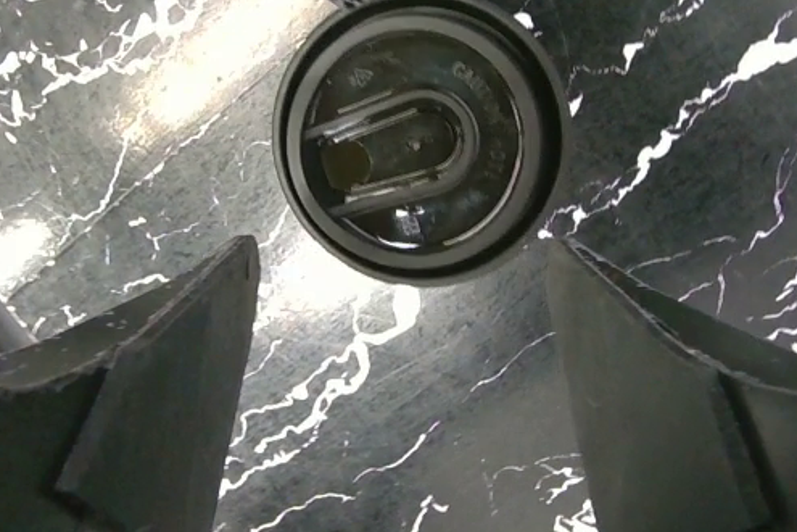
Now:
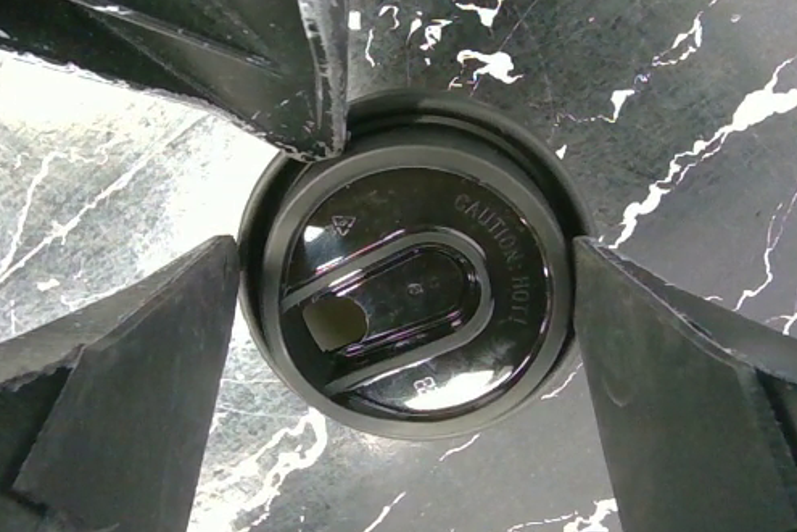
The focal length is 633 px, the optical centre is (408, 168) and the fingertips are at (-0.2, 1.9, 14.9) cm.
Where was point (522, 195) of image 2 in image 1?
[510, 72]
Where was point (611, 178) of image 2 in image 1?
[624, 124]
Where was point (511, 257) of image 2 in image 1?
[493, 120]
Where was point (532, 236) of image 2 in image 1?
[511, 104]
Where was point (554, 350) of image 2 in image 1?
[519, 207]
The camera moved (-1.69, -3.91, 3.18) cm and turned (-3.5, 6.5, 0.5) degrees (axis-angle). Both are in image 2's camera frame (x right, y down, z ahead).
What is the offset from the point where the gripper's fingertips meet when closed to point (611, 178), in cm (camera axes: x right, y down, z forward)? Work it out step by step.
Match in image 1: (624, 124)
Lens distortion: small
Corrected for the turn = (624, 124) rotated by (3.5, -6.5, -0.5) degrees = (547, 85)
Disparity in y = 85 - 178 = -93 px
Pixels from centre = 85 - 168 = -83 px
Depth = (focal length × move down - pixels from centre × move ahead) / disparity = (633 × (-3.91) - (-83) × 3.18) / (-93) = (-2475.03 - (-263.94)) / (-93) = -2211.09 / (-93) = 23.8 cm
Right of the camera = (x - centre x) × depth / focal length = (611 - 408) × 23.8 / 633 = 7.6 cm
Down from the camera = (y - centre y) × depth / focal length = (178 - 168) × 23.8 / 633 = 0.4 cm
From the fingertips = (right, down, depth) - fingertips = (7.6, 0.4, 23.8) - (-0.2, 1.9, 14.9) = (7.8, -1.5, 8.9) cm
Would closing now pinch that exact spot? no
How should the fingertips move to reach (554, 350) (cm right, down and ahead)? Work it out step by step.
Match in image 1: (519, 207)
Lens distortion: small
Corrected for the turn = (519, 207) rotated by (3.5, -6.5, -0.5) degrees = (446, 167)
Disparity in y = 167 - 350 = -183 px
Pixels from centre = 167 - 168 = -1 px
Depth = (focal length × move down - pixels from centre × move ahead) / disparity = (633 × (-3.91) - (-1) × 3.18) / (-183) = (-2475.03 - (-3.18)) / (-183) = -2471.85 / (-183) = 13.5 cm
Right of the camera = (x - centre x) × depth / focal length = (554 - 408) × 13.5 / 633 = 3.1 cm
Down from the camera = (y - centre y) × depth / focal length = (350 - 168) × 13.5 / 633 = 3.9 cm
From the fingertips = (right, down, depth) - fingertips = (3.1, 3.9, 13.5) - (-0.2, 1.9, 14.9) = (3.3, 2.0, -1.4) cm
Would closing now pinch that exact spot? maybe
